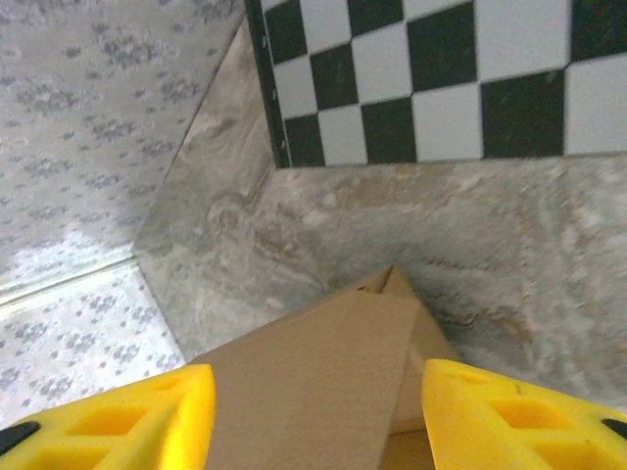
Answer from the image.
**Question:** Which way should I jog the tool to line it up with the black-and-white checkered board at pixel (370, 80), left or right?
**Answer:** Right.

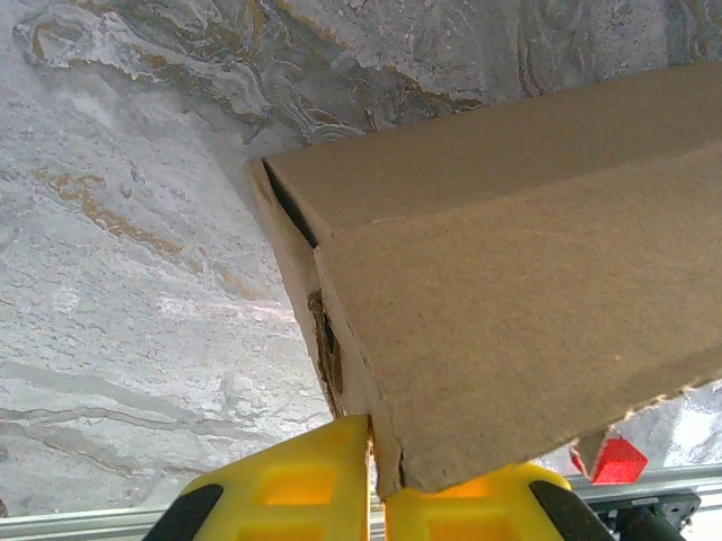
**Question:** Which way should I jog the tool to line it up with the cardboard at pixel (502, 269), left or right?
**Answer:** Right.

